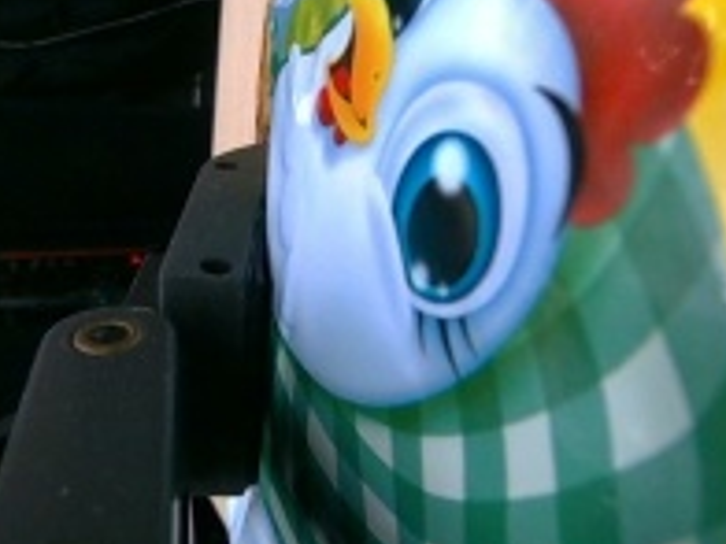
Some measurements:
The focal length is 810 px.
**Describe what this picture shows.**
A close-up of a shiny printed surface with a white cartoon bird face and a green and white checked pattern, next to black gripper parts on the left.

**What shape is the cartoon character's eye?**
Oval.

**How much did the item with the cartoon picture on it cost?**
Can't tell from the photo.

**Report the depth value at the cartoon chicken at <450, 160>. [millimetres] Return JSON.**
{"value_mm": 62}

